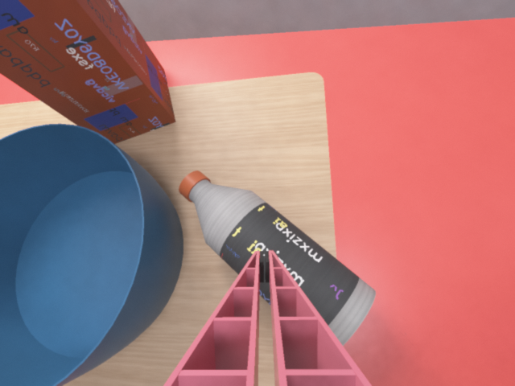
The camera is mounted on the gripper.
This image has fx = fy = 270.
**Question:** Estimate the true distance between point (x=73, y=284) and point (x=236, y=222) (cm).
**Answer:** 20.6 cm.

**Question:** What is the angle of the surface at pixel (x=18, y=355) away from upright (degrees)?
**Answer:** 10°.

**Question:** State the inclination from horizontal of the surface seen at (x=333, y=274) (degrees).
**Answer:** 36°.

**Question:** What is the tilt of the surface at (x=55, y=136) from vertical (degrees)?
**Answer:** 2°.

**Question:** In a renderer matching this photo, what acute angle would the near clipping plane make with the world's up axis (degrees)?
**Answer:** 70°.

